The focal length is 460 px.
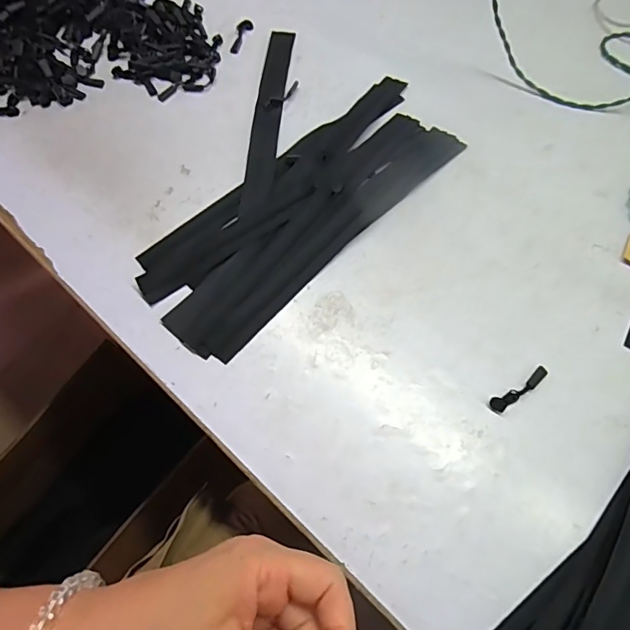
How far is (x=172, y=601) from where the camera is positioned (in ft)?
0.691

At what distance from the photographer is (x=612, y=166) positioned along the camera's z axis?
0.501 metres

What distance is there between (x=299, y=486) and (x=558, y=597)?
0.203m

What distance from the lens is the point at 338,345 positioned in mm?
419

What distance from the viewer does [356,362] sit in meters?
0.412

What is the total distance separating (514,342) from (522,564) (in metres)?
0.180

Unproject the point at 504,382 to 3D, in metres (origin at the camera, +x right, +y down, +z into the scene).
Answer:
(0.164, 0.059, 0.403)

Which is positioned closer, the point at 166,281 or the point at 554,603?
the point at 554,603

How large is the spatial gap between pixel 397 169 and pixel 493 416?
0.881ft

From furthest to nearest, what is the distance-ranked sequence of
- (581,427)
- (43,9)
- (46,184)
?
(43,9), (46,184), (581,427)

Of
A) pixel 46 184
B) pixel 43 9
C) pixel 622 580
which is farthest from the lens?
pixel 43 9

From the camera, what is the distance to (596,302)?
1.433 ft

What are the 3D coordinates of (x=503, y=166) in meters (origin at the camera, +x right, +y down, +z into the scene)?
(0.205, -0.161, 0.504)

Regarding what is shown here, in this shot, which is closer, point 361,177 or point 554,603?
point 554,603

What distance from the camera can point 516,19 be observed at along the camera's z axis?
0.599 meters

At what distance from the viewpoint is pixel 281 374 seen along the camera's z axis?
0.409 metres

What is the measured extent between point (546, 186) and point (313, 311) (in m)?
0.288

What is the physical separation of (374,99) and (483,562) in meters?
0.478

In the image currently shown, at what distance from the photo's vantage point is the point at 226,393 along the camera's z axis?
403 mm

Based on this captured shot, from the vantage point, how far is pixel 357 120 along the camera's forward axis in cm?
52.2

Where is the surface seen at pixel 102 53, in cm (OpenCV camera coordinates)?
(-25.9, -31.9, 56.5)

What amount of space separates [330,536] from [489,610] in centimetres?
12.5
